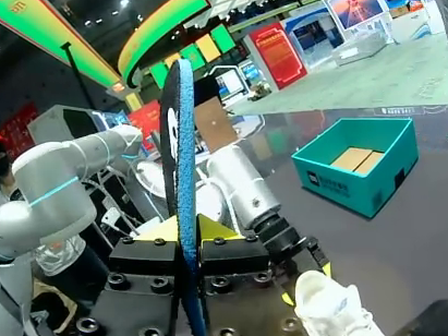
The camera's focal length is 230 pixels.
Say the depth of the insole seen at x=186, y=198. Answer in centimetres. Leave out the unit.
9.6
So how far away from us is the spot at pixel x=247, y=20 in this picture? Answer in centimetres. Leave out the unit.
764.1
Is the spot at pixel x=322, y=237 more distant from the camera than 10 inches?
yes
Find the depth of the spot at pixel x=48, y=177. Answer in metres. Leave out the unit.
0.325
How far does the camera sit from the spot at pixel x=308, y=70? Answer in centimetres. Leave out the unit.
707.7
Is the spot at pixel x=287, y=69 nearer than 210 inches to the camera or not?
no
